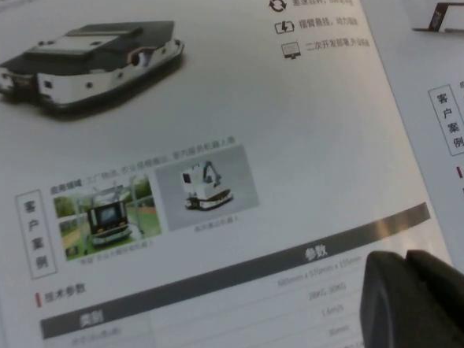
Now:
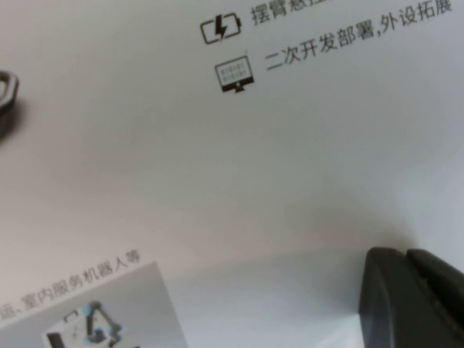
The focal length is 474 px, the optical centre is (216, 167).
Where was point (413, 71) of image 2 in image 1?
[344, 98]
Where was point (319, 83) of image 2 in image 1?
[300, 99]
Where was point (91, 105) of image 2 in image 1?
[198, 99]
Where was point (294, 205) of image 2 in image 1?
[287, 153]
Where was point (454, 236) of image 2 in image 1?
[367, 176]
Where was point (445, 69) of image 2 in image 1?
[359, 98]
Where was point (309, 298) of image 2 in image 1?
[293, 197]
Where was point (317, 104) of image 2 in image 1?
[298, 108]
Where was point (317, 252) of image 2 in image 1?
[297, 176]
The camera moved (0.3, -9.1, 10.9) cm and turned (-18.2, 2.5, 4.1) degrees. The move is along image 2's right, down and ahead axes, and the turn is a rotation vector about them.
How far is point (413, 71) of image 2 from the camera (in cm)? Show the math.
Same point in image 1: (344, 98)
Lens distortion: small
Without the rotation = (344, 98) rotated by (18.2, -2.5, -4.1) degrees = (323, -77)
Parallax in y = -77 − 71 = -148 px
Pixels from centre = -77 − 167 = -244 px
Depth = (focal length × move down − pixels from centre × move ahead) / parallax = (474 × (-9.1) − (-244) × 10.9) / (-148) = (-4313.4 − (-2659.6)) / (-148) = -1653.8 / (-148) = 11.2 cm
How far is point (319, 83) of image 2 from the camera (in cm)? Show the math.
Same point in image 1: (300, 99)
Lens distortion: small
Without the rotation = (300, 99) rotated by (18.2, -2.5, -4.1) degrees = (275, -73)
Parallax in y = -73 − 83 = -156 px
Pixels from centre = -73 − 167 = -240 px
Depth = (focal length × move down − pixels from centre × move ahead) / parallax = (474 × (-9.1) − (-240) × 10.9) / (-156) = (-4313.4 − (-2616)) / (-156) = -1697.4 / (-156) = 10.9 cm
